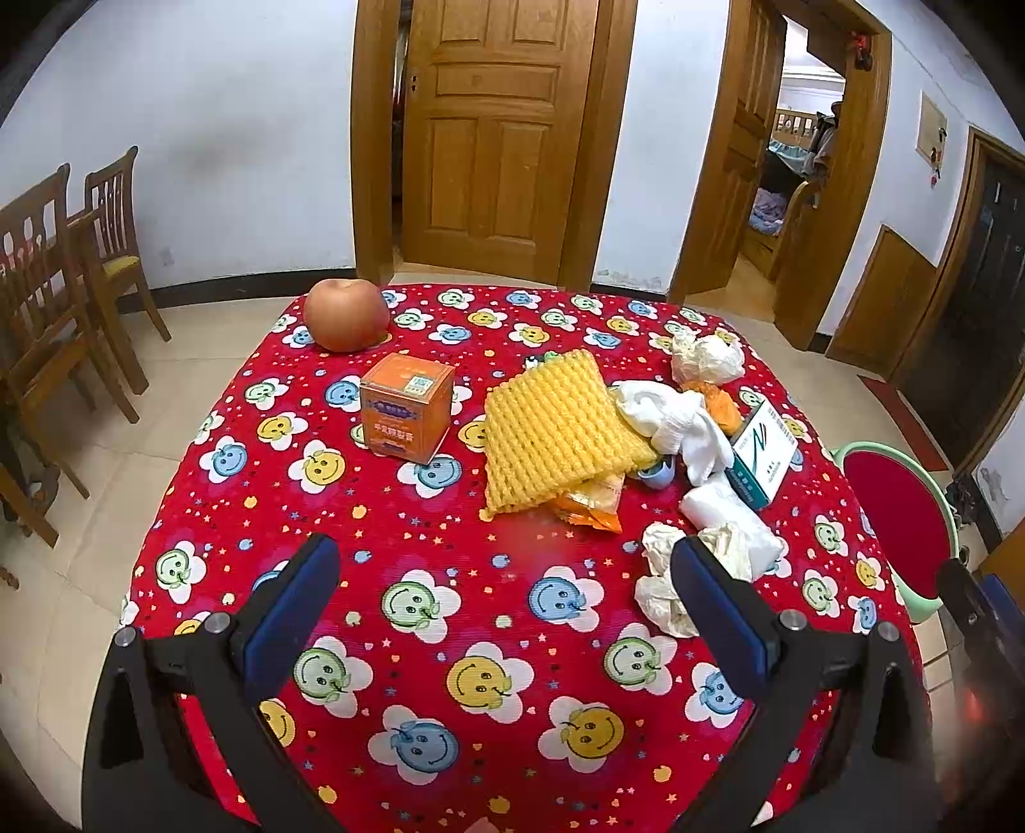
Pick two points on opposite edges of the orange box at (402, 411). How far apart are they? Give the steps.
Actual size ≈ 6.2 cm
Opposite edges: (393, 456), (415, 357)
Size in the image = √((415 - 393)² + (456 - 357)²) = 101 px
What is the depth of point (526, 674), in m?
0.155
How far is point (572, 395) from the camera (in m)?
0.209
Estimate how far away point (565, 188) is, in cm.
141.9
